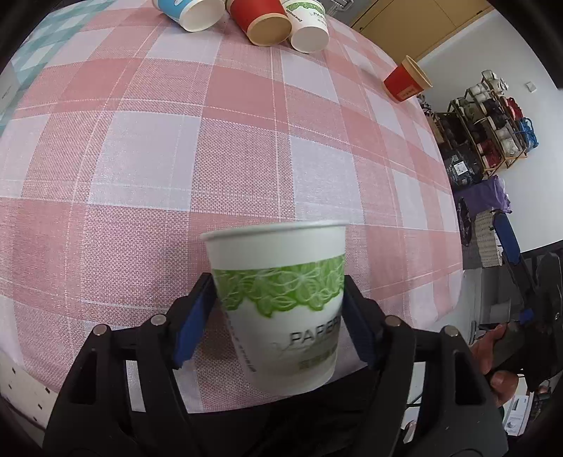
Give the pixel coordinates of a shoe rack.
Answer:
[493,122]

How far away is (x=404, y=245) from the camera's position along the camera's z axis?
224mm

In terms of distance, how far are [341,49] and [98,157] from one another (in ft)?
1.399

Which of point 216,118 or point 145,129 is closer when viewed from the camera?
point 145,129

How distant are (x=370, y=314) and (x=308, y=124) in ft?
0.598

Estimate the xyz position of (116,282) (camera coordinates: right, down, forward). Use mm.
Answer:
(-98, 38, 103)

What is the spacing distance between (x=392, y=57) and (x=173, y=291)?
2888 millimetres

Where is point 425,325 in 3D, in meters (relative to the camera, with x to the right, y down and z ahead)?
(0.206, 0.144, 0.220)

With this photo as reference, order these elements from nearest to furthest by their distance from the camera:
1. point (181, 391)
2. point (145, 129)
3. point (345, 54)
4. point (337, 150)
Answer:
point (181, 391) < point (145, 129) < point (337, 150) < point (345, 54)

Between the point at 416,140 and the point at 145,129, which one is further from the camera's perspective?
the point at 416,140

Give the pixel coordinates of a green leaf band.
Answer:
(281, 301)

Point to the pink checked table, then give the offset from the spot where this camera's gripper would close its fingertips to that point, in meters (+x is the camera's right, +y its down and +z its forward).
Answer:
(246, 140), offset (-0.024, -0.099, 0.034)

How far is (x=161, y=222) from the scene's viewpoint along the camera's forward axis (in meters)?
0.124

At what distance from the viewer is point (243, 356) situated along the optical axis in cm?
8.8

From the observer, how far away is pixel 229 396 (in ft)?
0.367

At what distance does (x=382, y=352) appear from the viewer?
6.5 cm

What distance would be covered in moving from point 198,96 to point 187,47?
0.085 metres

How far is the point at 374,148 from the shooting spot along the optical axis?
0.793ft

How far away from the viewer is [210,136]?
15.2 centimetres

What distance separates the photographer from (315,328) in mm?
82
